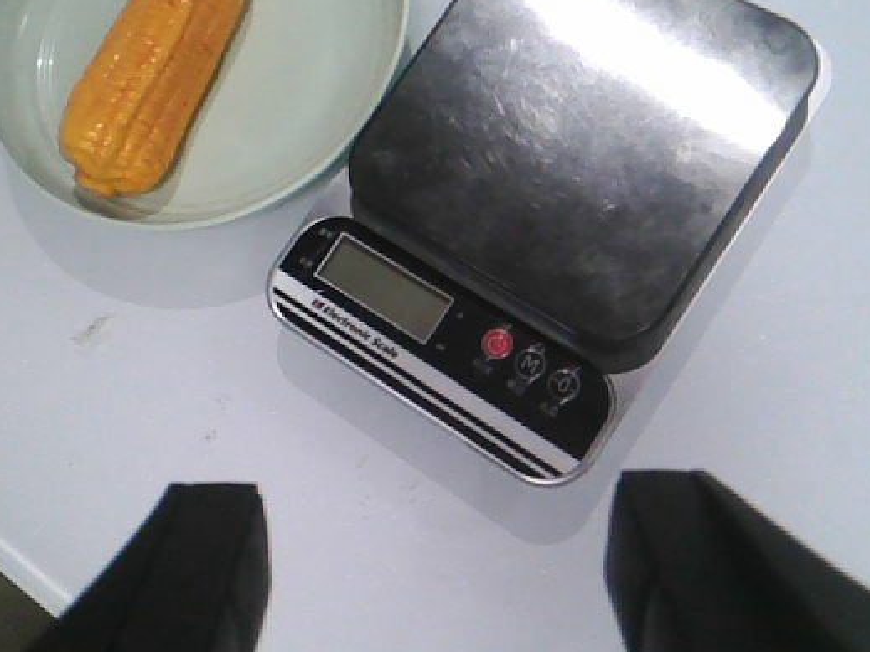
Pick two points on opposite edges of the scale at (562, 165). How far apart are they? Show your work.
Actual span ≈ 13.9 cm
Opposite edges: (397, 82), (701, 280)
Span in the image = sqrt((701 - 397)^2 + (280 - 82)^2) = 363 px
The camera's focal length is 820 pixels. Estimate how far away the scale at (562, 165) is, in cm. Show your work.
Depth = focal length * actual span / span in the image = 820 * 13.9 / 363 = 31.4 cm
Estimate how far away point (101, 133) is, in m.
0.34
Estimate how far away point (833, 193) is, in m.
0.33
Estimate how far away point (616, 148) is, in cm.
30.8
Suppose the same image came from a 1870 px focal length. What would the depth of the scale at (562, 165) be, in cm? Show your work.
Depth = focal length * actual span / span in the image = 1870 * 13.9 / 363 = 71.6 cm
